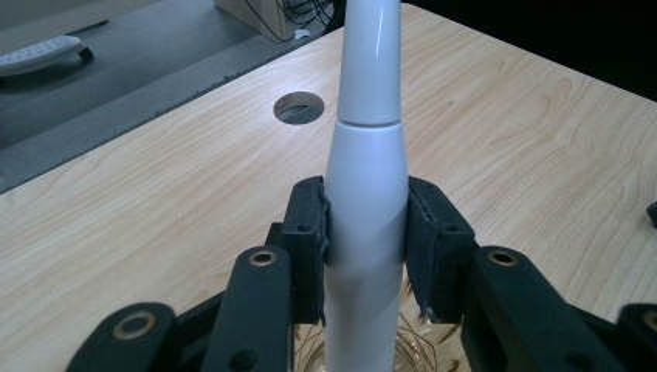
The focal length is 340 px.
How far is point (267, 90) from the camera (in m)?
0.347
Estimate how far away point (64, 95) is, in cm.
133.6
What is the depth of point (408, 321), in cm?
17.4
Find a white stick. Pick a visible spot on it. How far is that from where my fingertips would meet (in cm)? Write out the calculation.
Where the fingertips would meet: at (357, 208), depth: about 11.4 cm
White stick: at (366, 172), depth: about 8.7 cm
Forward = object depth - fingertip depth = 8.7 - 11.4 = -2.7 cm
Right of the fingertips: about 0.0 cm
Down from the fingertips: about -1.1 cm
Distance = sqrt(forward^2 + right^2 + down^2) = sqrt((-2.7)^2 + 0.0^2 + (-1.1)^2) = 2.9 cm
